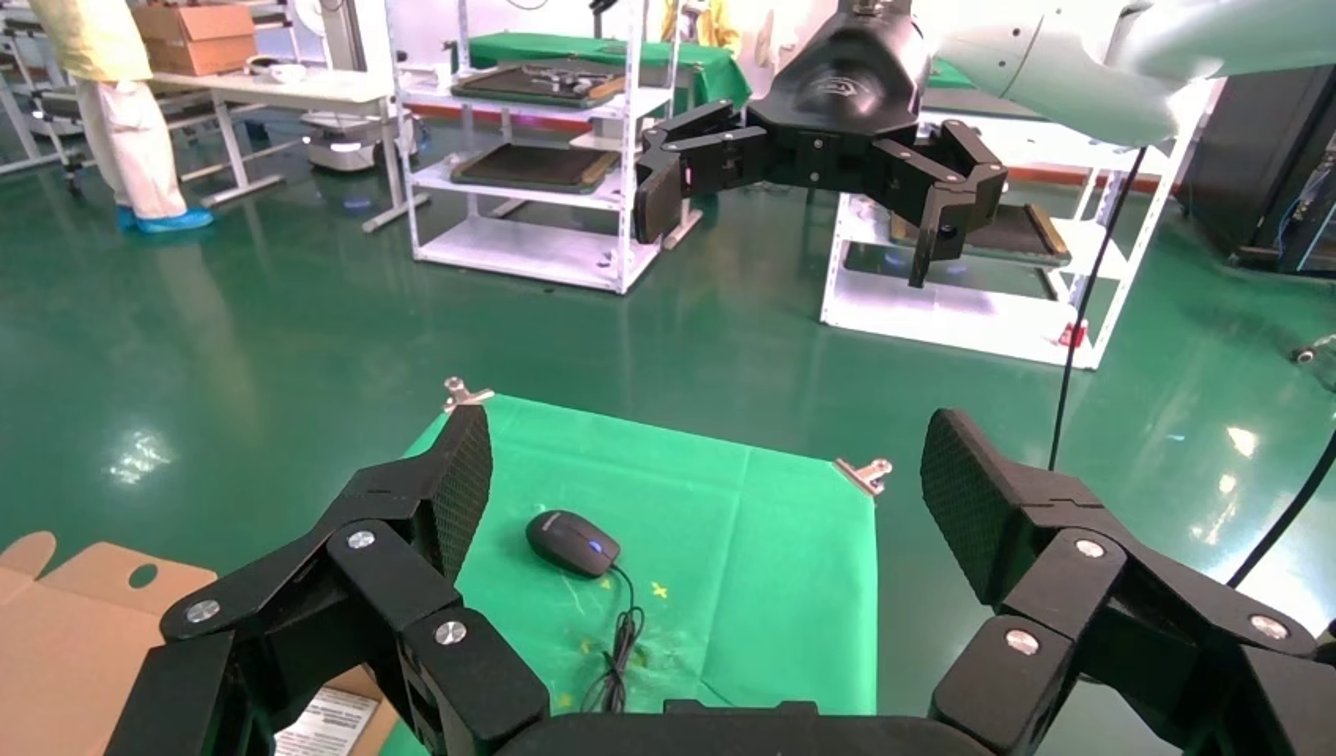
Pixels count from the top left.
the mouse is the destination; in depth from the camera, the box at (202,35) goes closer
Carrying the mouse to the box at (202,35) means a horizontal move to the left in the frame.
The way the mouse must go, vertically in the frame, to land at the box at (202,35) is up.
